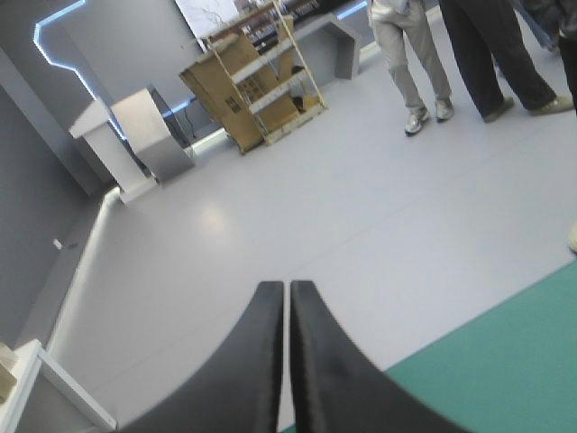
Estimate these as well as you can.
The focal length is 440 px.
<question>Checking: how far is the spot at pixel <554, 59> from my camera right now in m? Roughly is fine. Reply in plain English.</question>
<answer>Along the camera's viewing axis, the spot at pixel <554, 59> is 2.8 meters out.</answer>
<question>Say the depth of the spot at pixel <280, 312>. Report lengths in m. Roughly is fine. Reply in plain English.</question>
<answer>The distance between the camera and the spot at pixel <280, 312> comes out to 0.1 meters.</answer>
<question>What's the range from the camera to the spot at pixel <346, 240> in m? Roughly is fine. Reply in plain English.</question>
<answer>From the lens, the spot at pixel <346, 240> is about 2.1 meters away.</answer>
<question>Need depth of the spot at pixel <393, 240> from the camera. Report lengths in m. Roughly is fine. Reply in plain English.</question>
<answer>Seen from the camera, the spot at pixel <393, 240> lies at a depth of 2.0 meters.</answer>
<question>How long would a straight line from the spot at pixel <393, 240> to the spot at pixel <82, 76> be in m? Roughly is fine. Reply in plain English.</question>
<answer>In the real scene, the spot at pixel <393, 240> and the spot at pixel <82, 76> are separated by 3.9 meters, point to point.</answer>
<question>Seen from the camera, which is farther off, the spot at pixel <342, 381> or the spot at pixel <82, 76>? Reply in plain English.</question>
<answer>For the spot at pixel <342, 381> versus the spot at pixel <82, 76>, the deeper object is the spot at pixel <82, 76>.</answer>
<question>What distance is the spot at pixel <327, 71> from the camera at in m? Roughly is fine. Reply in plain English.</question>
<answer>The spot at pixel <327, 71> appears at a camera distance of 4.5 meters.</answer>
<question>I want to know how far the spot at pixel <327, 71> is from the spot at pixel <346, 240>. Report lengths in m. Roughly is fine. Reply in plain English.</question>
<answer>The real-world distance between the spot at pixel <327, 71> and the spot at pixel <346, 240> is approximately 2.8 meters.</answer>
